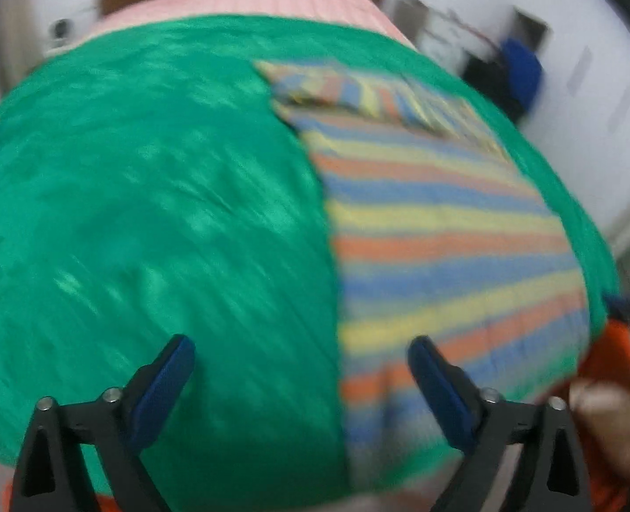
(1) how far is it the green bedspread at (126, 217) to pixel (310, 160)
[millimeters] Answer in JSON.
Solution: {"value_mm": 167}
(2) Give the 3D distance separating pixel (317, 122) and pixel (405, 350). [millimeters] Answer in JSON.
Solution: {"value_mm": 243}
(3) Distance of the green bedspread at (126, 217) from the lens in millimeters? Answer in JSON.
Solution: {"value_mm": 168}
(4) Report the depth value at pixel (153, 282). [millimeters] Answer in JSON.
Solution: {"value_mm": 149}
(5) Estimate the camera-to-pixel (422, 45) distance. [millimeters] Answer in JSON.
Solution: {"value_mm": 1190}
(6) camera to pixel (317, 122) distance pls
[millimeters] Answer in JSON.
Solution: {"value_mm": 275}
